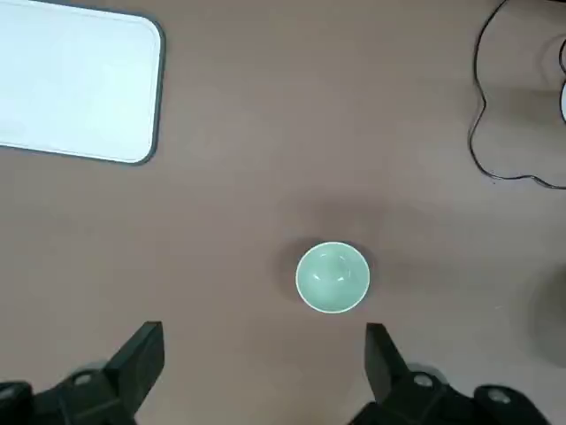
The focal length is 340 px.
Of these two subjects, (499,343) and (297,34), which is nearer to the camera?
(297,34)

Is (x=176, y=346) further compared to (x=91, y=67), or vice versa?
(x=176, y=346)

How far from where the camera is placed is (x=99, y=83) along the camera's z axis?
22.55 inches

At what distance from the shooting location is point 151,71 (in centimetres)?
56.8

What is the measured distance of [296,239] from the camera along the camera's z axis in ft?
1.99

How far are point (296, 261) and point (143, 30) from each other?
1.523 feet

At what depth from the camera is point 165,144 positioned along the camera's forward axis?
0.59 metres

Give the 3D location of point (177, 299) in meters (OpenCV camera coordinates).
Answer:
(-0.196, 0.150, 0.625)

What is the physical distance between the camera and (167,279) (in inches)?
24.43

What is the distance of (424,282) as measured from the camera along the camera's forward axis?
0.61 m

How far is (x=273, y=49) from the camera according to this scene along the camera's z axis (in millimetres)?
566

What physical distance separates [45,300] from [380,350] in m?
0.71

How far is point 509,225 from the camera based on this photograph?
0.59m

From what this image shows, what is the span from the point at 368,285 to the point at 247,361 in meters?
0.27

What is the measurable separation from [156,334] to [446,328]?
61.8 cm

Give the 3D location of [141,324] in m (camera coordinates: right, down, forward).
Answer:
(-0.264, 0.198, 0.633)

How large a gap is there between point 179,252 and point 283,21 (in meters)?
0.43

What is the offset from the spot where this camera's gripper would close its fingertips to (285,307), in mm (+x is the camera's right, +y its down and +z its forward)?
(9, 113, 467)

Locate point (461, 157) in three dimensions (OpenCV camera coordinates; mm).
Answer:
(301, -103, 581)

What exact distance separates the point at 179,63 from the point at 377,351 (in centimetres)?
58.4

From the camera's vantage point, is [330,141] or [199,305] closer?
[330,141]

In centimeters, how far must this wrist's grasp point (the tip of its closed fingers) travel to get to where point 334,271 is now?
45.0

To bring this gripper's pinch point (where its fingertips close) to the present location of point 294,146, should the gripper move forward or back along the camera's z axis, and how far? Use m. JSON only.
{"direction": "forward", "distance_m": 0.430}

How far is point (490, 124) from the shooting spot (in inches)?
22.58

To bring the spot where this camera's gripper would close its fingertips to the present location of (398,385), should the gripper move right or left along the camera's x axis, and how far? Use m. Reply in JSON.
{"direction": "right", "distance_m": 0.040}
